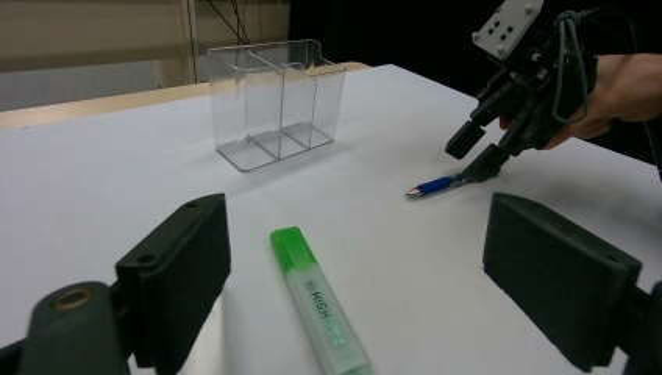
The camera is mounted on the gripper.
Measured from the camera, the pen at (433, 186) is 338mm away.
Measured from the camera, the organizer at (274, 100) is 309mm away.
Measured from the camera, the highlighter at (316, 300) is 210mm away.
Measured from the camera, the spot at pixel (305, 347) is 200mm away.
